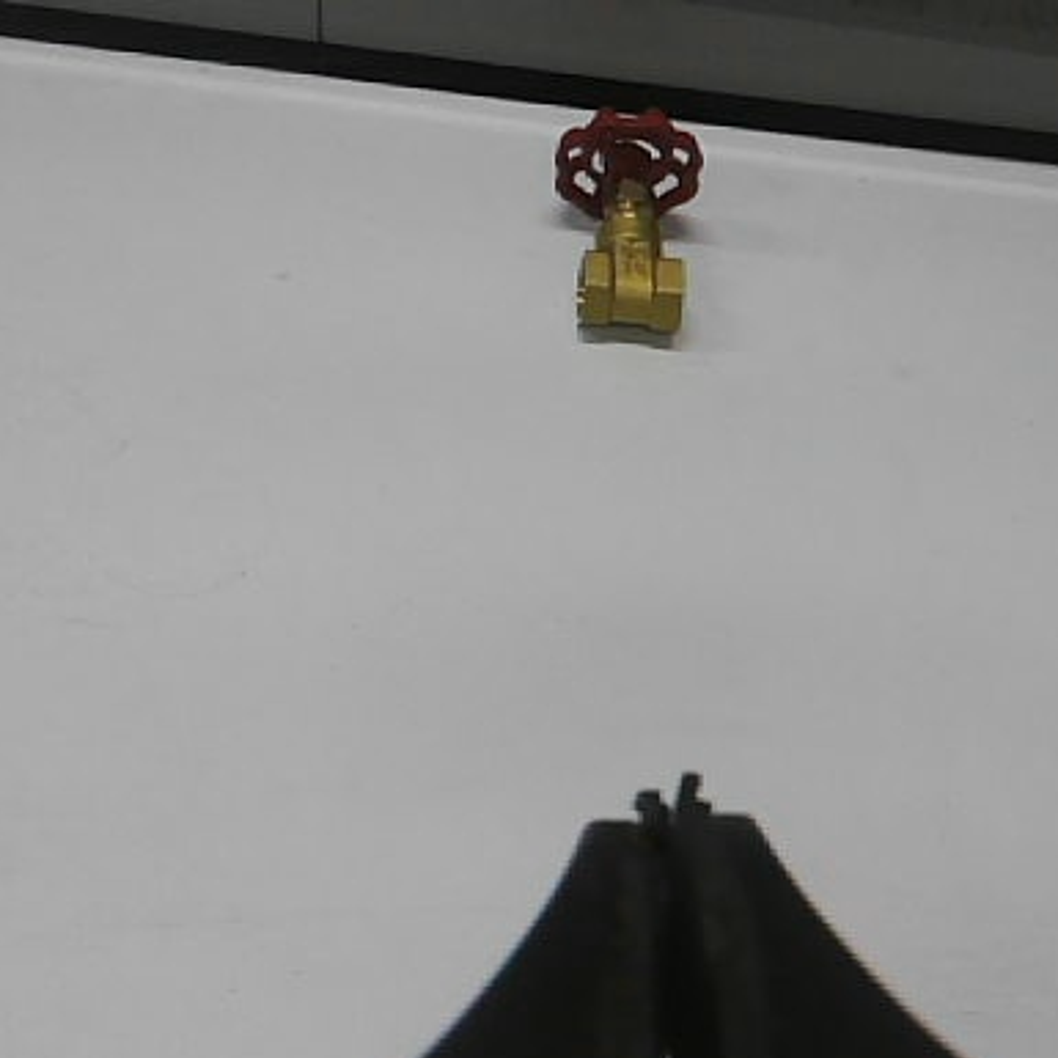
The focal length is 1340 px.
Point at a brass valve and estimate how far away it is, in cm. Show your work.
Pixel: (625, 166)
Edges: (611, 322), (633, 117)
Span in the image = sqrt((633 - 611)^2 + (322 - 117)^2) = 206 px
Actual span: about 7.3 cm
Distance = focal length * actual span / span in the image = 1340 * 7.3 / 206 = 47.5 cm
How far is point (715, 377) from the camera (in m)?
0.461
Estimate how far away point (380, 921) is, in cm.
32.4
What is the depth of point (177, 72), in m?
0.513
